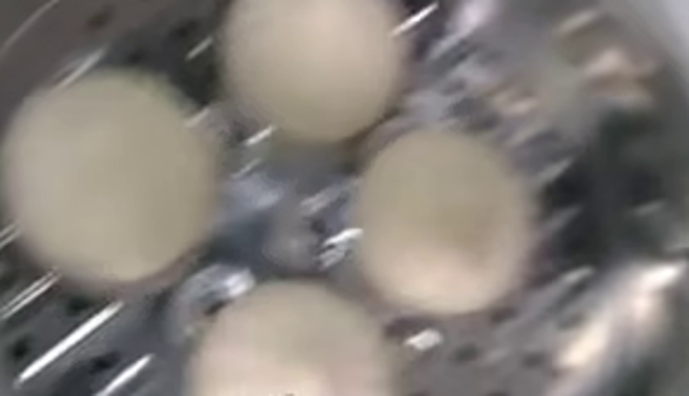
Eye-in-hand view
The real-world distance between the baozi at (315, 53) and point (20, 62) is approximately 11.5 centimeters.
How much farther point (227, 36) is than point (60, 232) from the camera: 5.2 centimeters.
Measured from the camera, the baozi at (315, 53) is 31.7 centimeters away.
